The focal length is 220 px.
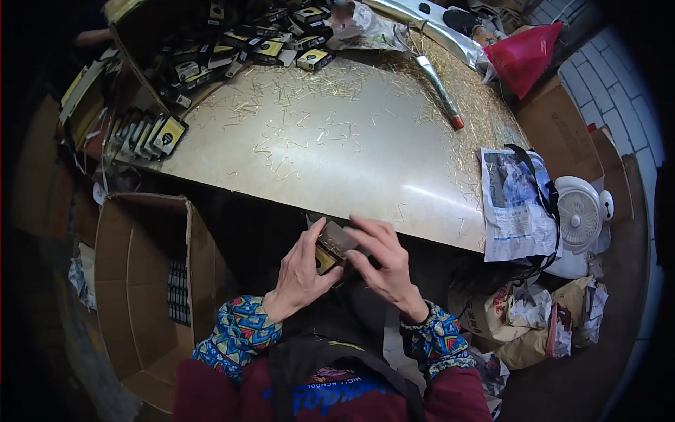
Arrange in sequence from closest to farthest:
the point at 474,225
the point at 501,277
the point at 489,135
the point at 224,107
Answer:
the point at 224,107
the point at 474,225
the point at 489,135
the point at 501,277

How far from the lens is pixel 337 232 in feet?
1.082

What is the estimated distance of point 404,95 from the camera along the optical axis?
433 millimetres

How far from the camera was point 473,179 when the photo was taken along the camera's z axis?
43.1cm

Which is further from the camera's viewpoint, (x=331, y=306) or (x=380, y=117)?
(x=331, y=306)

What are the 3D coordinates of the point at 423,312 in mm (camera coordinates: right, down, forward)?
(133, 153, 303)

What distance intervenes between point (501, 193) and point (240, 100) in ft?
2.062

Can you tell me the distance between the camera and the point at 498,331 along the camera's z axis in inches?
24.89

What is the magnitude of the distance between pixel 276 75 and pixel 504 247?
2.097 ft

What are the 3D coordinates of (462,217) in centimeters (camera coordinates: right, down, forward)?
(25.9, 0.2, 40.7)

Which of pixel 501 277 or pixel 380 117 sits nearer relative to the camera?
pixel 380 117

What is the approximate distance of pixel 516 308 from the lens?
656 millimetres

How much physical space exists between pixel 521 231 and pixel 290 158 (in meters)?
0.522

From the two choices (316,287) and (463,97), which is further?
(463,97)

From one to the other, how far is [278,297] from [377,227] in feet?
0.609

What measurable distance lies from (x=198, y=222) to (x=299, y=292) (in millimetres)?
282

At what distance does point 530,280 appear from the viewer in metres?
0.649

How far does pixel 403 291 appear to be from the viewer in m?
0.289

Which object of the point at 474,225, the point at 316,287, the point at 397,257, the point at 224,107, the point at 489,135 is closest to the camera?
the point at 397,257

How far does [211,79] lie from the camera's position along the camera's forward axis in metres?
0.336

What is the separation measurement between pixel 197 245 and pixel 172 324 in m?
0.606

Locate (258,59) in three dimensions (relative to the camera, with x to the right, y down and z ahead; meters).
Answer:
(-0.186, -0.362, 0.372)

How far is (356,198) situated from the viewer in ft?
1.222
